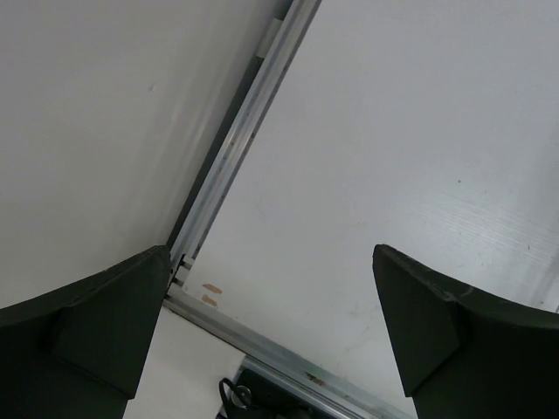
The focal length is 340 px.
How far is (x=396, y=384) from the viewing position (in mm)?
465

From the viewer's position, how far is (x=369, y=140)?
0.503m

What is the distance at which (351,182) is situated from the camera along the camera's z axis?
1.644 feet

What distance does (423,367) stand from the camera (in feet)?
0.319

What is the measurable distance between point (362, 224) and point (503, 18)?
362mm

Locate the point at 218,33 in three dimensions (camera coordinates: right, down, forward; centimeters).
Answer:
(-9.7, -27.7, 51.9)

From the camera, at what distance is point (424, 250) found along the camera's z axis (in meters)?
0.476

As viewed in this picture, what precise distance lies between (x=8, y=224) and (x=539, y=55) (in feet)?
2.377

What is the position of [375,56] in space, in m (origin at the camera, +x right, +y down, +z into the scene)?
(0.141, -0.240, 0.514)

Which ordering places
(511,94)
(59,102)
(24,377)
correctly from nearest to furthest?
(24,377) < (59,102) < (511,94)

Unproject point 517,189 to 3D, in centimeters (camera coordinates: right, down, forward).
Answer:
(32.4, -3.4, 46.5)

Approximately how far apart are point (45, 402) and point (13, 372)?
16 mm

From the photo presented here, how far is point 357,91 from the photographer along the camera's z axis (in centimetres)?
51.3

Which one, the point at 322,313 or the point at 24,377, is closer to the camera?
the point at 24,377

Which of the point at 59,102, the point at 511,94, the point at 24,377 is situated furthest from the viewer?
the point at 511,94

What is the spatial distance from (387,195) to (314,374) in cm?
27.5

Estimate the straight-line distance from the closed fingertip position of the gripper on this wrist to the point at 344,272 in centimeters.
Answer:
36.0

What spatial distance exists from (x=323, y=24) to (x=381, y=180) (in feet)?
0.866

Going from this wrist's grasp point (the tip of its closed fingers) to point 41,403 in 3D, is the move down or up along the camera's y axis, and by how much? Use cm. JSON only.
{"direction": "down", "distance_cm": 2.5}

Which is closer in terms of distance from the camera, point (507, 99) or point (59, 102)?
point (59, 102)

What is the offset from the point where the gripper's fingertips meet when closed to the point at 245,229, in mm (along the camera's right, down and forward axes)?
(-49, 6, 370)

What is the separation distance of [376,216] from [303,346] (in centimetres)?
21.4

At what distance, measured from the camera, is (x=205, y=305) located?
51.8 centimetres

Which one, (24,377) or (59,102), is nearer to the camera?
(24,377)

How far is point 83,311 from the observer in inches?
3.40

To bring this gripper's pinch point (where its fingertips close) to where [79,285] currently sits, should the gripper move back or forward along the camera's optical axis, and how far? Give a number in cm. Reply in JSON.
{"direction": "back", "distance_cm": 5.3}

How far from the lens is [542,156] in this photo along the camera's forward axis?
1.523ft
